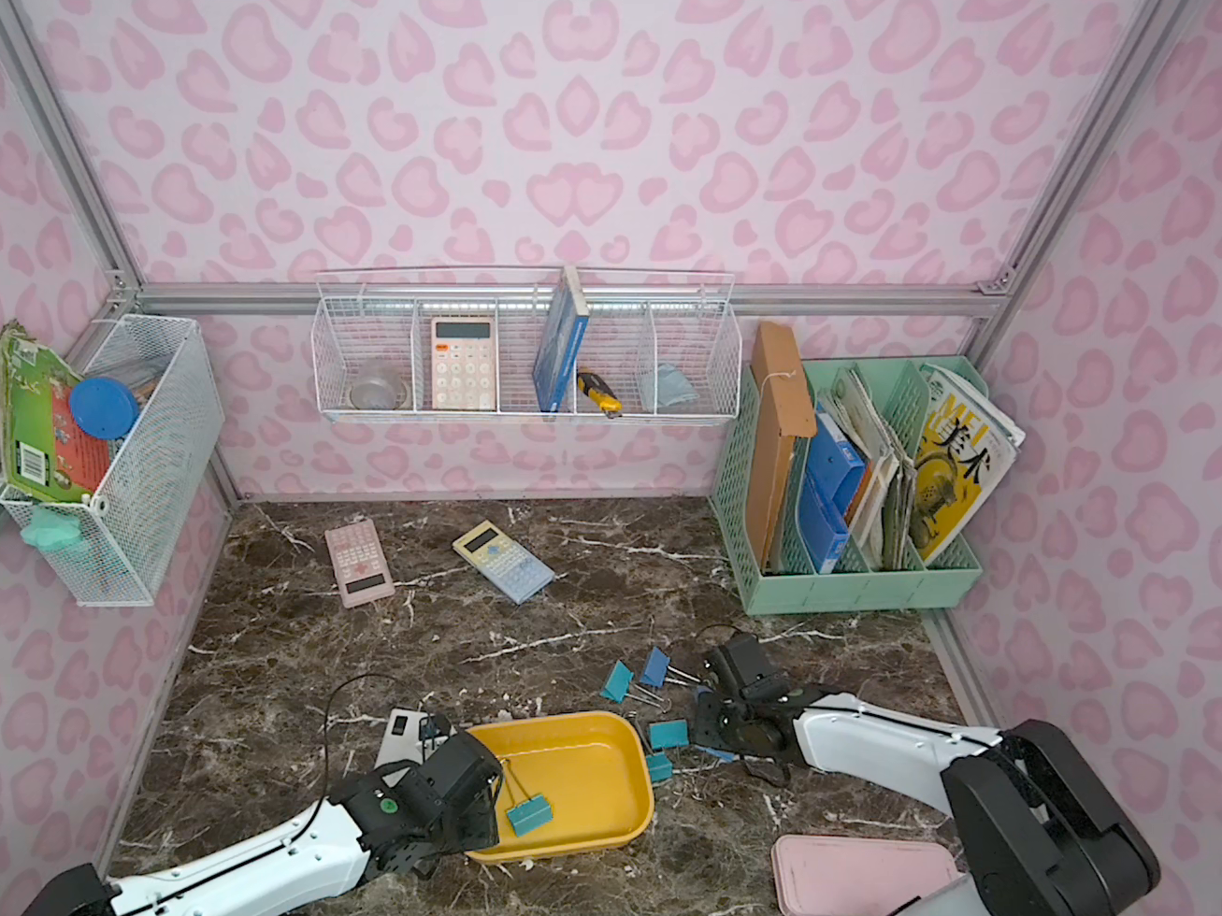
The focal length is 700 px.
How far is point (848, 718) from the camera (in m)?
0.619
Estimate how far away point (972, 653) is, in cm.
106.8
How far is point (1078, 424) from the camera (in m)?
0.883
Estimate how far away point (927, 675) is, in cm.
100.4
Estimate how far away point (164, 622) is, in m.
1.080
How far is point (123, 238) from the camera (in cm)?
90.8
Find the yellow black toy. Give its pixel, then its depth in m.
(591, 385), 0.976 m
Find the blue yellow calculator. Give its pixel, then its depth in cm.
(515, 569), 111.0 cm
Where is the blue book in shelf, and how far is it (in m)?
(560, 348), 0.896 m
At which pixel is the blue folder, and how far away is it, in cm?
(835, 468), 97.9 cm
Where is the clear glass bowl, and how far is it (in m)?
(371, 395), 0.984 m
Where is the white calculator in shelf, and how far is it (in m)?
(461, 350), 0.955 m
